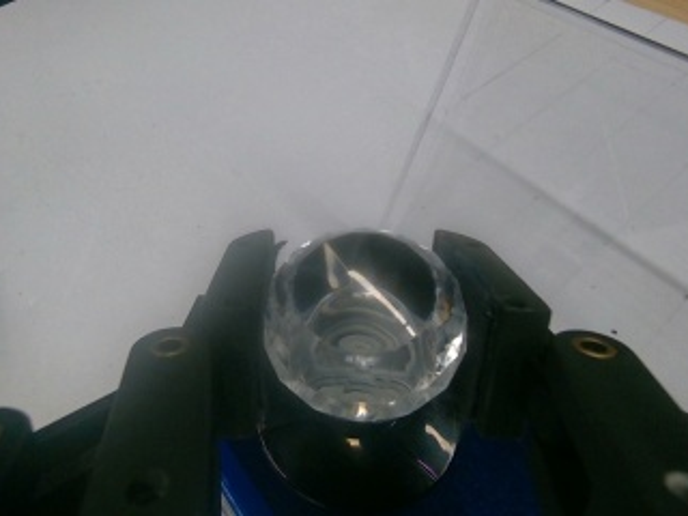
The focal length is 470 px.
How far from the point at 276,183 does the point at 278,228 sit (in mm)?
25

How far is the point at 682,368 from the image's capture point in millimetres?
150

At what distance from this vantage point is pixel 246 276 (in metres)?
0.09

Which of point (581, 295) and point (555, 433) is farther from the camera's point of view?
point (581, 295)

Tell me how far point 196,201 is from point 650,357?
173 mm

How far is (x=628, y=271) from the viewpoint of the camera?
17.0 cm

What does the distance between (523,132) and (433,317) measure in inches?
6.27

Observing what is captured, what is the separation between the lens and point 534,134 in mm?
211

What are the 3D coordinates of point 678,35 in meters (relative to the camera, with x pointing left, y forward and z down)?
(-0.171, 0.248, -0.114)

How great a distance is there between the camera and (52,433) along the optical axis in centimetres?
6.2

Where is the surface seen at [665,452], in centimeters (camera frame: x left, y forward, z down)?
(-3.5, 5.2, 2.1)

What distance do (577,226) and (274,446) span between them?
14.5 cm

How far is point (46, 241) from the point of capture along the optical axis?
18.3 cm

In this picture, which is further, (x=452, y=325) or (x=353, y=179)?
(x=353, y=179)

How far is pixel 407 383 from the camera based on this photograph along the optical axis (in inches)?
3.07

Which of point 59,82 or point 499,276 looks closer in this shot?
point 499,276

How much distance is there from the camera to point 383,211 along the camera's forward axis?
188mm

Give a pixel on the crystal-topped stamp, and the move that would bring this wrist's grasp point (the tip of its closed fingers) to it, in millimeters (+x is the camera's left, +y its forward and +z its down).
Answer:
(366, 323), offset (-2, -31, 5)
